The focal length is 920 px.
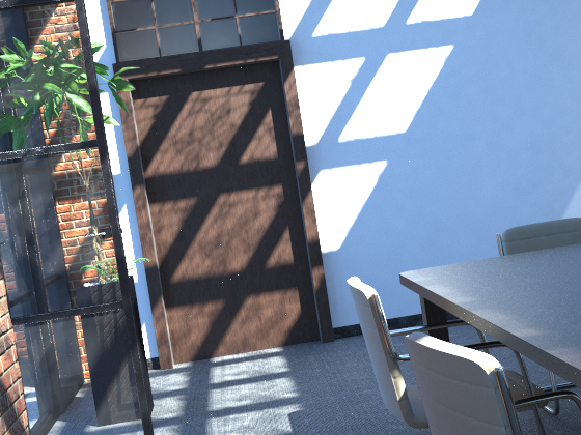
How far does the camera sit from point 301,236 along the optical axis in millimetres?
7475

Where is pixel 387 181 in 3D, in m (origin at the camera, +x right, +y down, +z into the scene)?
(0.79, -0.29, 7.45)

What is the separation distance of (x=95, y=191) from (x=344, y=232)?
310 cm

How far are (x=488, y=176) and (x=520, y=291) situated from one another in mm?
4047

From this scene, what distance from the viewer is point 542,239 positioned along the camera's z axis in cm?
503

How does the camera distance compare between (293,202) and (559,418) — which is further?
(293,202)

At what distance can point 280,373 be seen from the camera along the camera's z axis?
6.51 metres

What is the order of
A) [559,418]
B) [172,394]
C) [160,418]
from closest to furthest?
[559,418] → [160,418] → [172,394]

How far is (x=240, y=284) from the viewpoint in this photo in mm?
7453

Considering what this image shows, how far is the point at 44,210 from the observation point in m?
4.69

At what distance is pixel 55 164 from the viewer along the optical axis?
4680mm

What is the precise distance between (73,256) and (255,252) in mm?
2865

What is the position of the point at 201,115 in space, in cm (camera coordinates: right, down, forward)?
(-71, -82, 738)

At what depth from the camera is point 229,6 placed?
23.8 feet

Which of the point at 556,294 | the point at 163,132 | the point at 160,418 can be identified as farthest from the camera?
the point at 163,132

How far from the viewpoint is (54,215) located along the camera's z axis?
469 centimetres

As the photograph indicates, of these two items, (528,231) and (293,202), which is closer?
(528,231)

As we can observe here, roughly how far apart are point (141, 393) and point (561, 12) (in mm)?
4834

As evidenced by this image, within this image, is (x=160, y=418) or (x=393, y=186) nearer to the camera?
(x=160, y=418)

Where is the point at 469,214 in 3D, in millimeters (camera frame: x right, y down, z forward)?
(1470, -21, 7513)

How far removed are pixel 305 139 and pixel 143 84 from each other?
1.36m

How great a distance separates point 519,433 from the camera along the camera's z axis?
2.09 metres

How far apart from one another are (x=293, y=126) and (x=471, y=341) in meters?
2.17
